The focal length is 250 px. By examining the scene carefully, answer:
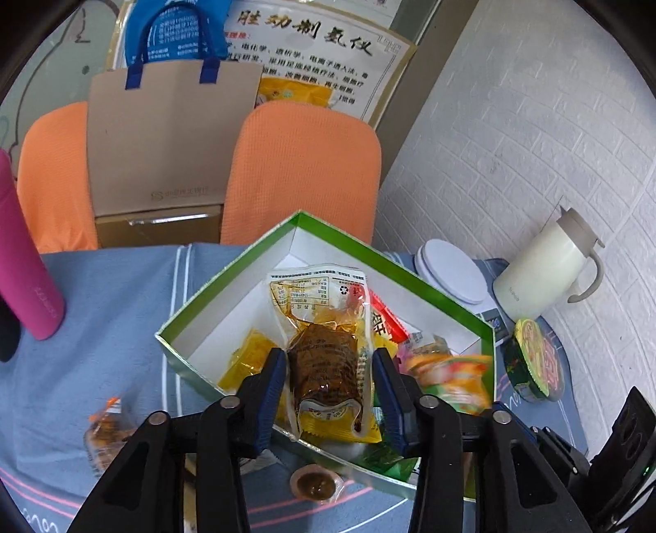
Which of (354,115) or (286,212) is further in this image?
(354,115)

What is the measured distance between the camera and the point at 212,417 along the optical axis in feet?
0.216

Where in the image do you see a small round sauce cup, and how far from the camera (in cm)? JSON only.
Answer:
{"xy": [316, 486], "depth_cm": 15.7}

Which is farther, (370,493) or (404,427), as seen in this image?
(370,493)

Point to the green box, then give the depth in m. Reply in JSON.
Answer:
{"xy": [230, 279], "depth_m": 0.208}

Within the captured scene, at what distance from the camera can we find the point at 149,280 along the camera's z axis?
0.230 m

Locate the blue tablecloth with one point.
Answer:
(103, 312)

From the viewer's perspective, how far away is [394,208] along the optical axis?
0.938 meters

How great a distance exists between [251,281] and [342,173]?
1.312ft

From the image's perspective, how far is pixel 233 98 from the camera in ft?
1.357

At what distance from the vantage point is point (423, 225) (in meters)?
0.805

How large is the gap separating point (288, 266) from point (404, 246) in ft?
2.244

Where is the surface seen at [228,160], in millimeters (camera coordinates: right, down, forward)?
(-245, -311, 520)

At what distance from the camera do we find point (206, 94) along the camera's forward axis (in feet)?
1.236

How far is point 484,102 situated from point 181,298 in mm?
878

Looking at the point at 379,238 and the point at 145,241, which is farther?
the point at 379,238

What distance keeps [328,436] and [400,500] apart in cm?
12.2

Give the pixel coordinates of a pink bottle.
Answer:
(25, 254)

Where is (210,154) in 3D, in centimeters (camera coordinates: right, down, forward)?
(-27.9, -31.7, 48.8)

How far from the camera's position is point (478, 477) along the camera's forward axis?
5.2 cm

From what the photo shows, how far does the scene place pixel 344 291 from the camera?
0.484 ft

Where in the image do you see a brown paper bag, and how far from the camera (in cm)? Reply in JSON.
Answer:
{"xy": [164, 140], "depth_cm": 40.4}
